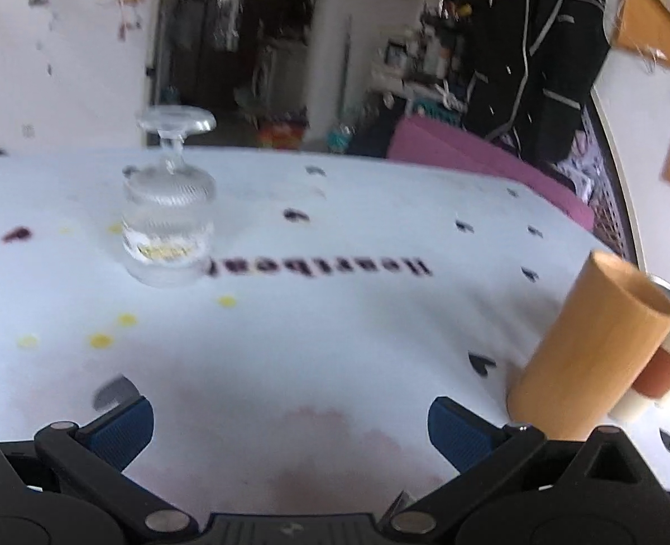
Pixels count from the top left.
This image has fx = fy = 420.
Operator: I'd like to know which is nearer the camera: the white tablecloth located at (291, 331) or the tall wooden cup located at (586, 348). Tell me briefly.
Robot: Closer: the tall wooden cup
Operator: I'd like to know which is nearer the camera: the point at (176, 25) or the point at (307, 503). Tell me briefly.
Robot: Closer: the point at (307, 503)
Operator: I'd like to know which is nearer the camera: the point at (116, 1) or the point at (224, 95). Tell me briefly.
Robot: Closer: the point at (116, 1)
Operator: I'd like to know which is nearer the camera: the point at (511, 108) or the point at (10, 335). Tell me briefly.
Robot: Closer: the point at (10, 335)
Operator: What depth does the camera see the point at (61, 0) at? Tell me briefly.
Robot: About 1524 millimeters.
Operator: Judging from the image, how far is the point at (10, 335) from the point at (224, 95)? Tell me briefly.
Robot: About 4368 millimeters, straight-line.
